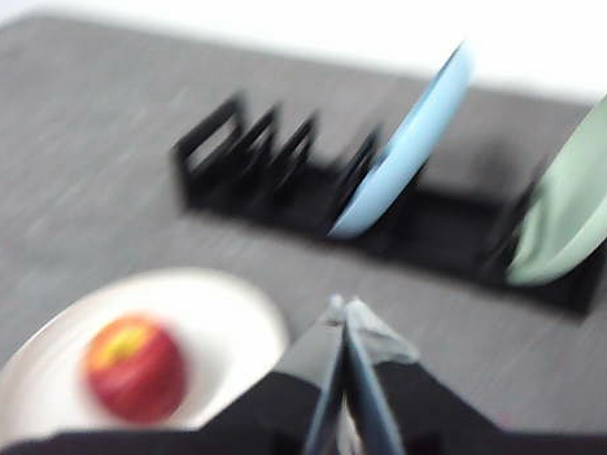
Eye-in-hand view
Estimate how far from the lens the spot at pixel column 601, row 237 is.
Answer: The camera is 40.3 cm from the spot at pixel column 601, row 237.
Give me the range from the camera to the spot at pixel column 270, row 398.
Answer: The depth is 8.9 cm.
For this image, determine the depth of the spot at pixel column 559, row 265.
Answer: The depth is 42.9 cm.
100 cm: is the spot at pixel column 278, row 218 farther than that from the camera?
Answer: no
